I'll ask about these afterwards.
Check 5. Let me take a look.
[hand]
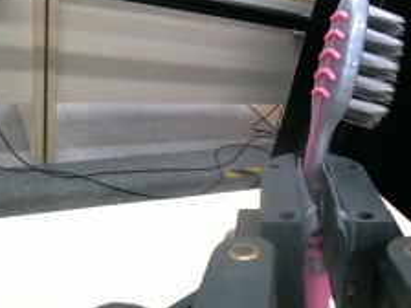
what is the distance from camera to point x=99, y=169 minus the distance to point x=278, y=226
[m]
It's 1.54 meters deeper.

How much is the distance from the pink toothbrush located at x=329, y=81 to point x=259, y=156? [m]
It's about 1.89 meters.

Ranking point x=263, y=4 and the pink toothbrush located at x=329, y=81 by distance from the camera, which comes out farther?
Point x=263, y=4 is further.

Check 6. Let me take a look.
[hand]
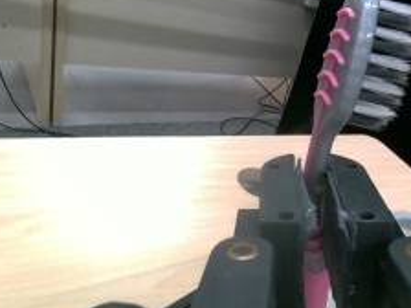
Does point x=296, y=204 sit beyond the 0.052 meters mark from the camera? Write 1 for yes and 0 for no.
1

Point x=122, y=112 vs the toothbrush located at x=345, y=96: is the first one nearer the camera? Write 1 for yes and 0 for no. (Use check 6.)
0

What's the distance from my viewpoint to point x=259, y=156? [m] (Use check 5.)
Roughly 1.96 meters from the viewpoint.

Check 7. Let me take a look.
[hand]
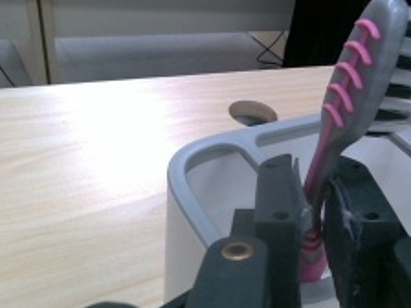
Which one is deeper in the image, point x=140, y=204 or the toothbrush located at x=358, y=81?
Point x=140, y=204 sits farther back.

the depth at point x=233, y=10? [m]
The depth is 1.65 meters.

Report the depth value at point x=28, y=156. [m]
About 0.30 meters from the camera.

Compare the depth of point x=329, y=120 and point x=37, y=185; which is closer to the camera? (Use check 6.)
point x=329, y=120

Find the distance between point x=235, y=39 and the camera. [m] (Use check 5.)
About 1.60 meters.

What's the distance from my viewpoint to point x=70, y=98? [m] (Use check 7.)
The depth is 0.37 meters.

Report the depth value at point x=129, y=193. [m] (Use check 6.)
Depth: 0.35 meters.

